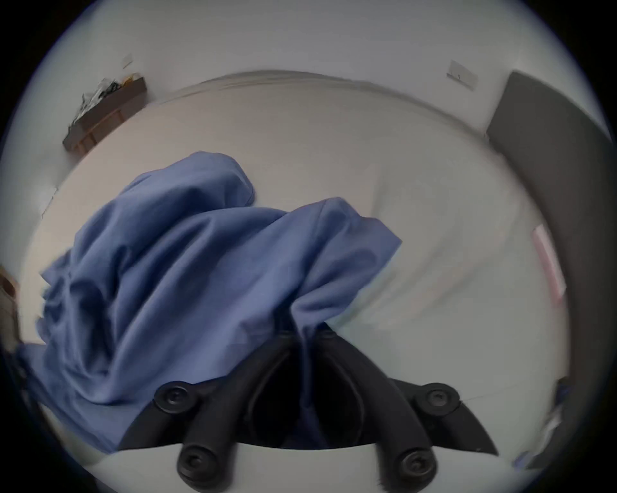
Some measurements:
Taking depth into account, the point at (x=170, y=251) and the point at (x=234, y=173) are 0.096 m apart.
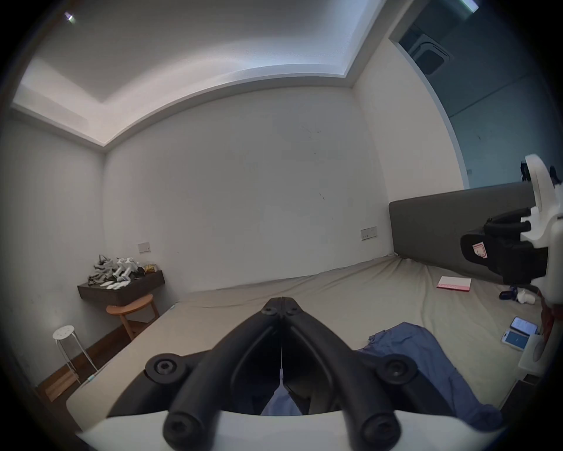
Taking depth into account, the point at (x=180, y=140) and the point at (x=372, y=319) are 2.015 m apart.
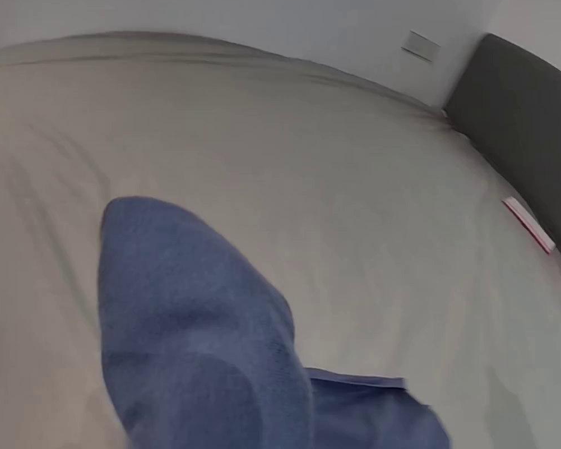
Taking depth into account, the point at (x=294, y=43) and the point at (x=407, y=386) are 1.267 m apart.
